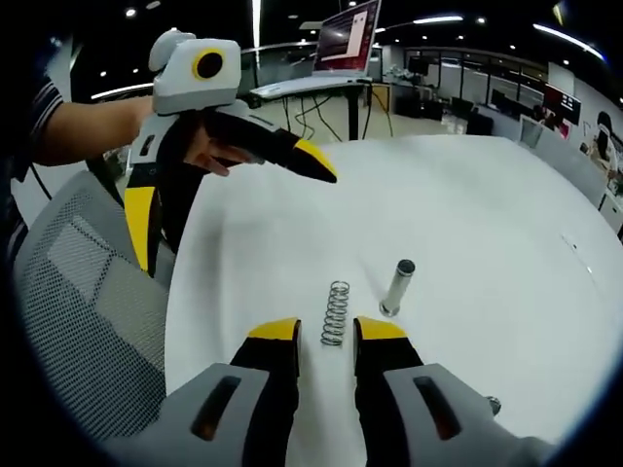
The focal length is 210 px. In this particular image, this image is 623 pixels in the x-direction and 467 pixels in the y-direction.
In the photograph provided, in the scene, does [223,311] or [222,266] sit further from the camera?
[222,266]

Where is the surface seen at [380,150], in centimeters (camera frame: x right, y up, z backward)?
(13.1, 17.4, -40.9)

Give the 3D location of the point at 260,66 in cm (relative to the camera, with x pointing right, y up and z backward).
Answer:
(-135.1, 375.1, -345.3)

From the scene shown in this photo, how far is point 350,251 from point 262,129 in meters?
0.142

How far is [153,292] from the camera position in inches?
6.67

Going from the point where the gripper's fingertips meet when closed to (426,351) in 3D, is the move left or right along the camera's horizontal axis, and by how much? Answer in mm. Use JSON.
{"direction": "right", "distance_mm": 76}

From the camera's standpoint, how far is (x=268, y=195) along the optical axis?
0.979 feet

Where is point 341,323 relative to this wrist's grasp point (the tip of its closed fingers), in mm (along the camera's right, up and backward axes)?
(12, -9, -19)

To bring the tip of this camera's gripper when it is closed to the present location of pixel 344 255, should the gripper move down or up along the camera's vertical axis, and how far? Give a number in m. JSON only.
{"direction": "up", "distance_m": 0.038}

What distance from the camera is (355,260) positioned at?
19.3cm

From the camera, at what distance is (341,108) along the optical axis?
3894 mm

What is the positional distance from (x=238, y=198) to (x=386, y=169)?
251mm

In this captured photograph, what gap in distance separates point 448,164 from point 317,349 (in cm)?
40.9

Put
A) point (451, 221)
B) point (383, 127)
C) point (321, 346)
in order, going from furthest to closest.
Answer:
point (383, 127), point (451, 221), point (321, 346)

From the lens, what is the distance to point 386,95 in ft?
12.424

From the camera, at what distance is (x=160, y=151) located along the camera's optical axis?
4.05 inches

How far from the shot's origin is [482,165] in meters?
0.355

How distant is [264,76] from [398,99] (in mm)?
3117

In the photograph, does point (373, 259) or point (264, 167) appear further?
point (264, 167)

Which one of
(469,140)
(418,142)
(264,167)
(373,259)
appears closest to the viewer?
(373,259)

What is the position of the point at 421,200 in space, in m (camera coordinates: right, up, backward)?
(0.140, 0.041, -0.259)

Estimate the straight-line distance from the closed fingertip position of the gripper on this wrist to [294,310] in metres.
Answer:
0.041

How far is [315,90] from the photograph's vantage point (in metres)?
0.382

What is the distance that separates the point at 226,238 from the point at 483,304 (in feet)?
0.939

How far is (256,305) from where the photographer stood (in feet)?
0.538

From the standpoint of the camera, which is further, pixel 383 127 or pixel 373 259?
pixel 383 127

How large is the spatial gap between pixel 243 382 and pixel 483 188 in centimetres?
41.5
